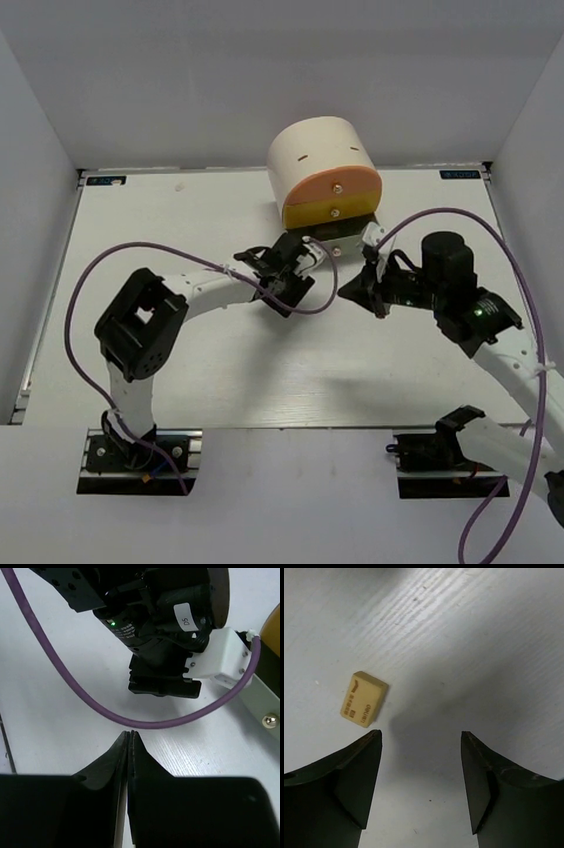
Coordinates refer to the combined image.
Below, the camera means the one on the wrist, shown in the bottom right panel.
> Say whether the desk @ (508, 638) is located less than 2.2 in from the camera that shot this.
no
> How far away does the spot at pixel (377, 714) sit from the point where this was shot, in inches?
6.6 in
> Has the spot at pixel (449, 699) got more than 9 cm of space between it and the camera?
yes
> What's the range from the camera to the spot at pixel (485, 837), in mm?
86 mm
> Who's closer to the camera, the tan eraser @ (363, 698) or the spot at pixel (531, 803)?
the spot at pixel (531, 803)
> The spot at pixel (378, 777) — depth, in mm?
188 mm
